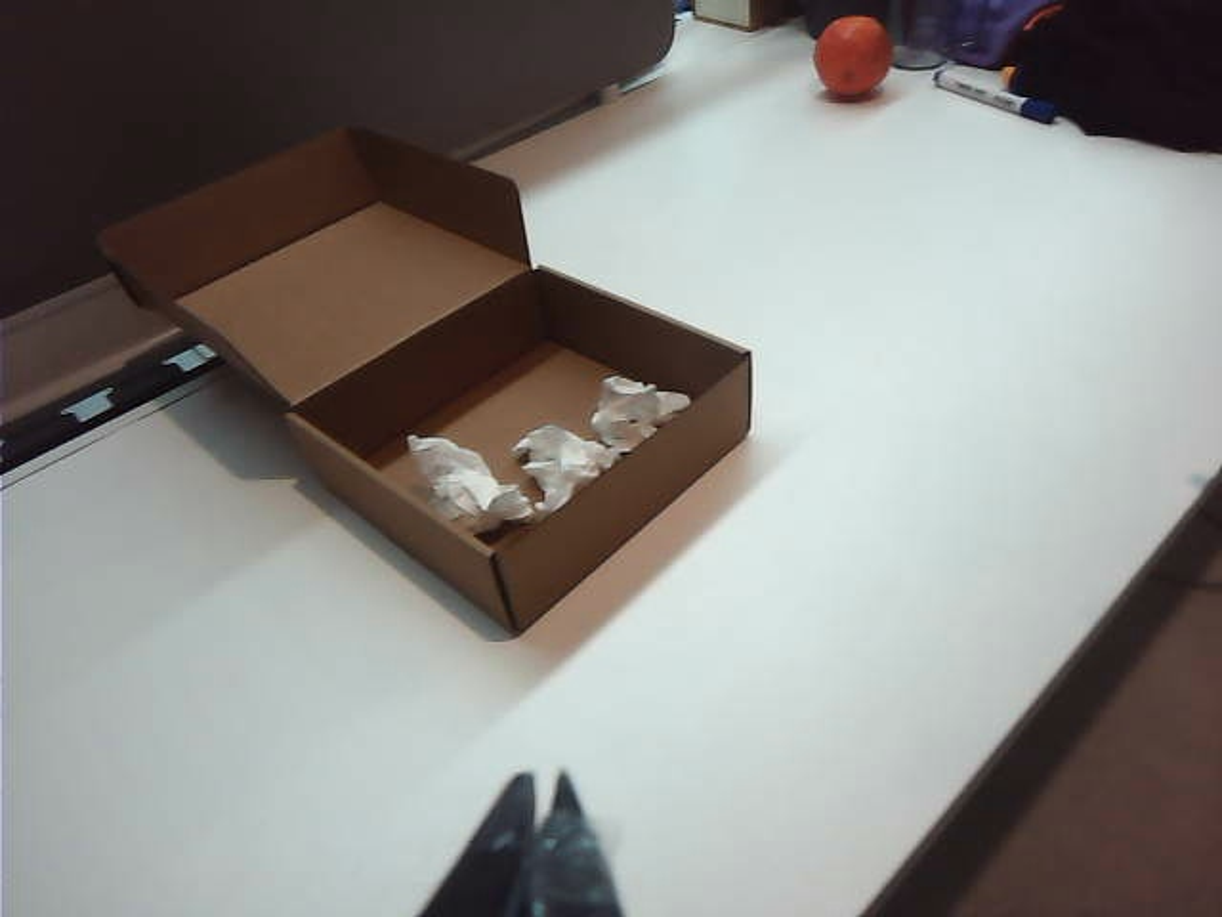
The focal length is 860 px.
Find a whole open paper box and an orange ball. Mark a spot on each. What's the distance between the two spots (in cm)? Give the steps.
Whole open paper box: at (631, 480), depth ≈ 46.4 cm
Orange ball: at (856, 52), depth ≈ 86.7 cm
Offset in the image plane ≈ 47.4 cm
Depth offset = 86.7 - 46.4 = 40.3 cm
Total distance = √(offset in the image plane² + depth offset²) = √(47.4² + 40.3²) = 62.2 cm
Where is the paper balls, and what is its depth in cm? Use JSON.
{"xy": [543, 465], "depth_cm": 51.2}
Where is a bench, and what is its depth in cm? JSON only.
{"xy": [915, 440], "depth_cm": 52.8}
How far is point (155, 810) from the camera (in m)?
0.40
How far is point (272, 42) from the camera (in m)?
0.68
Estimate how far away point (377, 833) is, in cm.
37.8
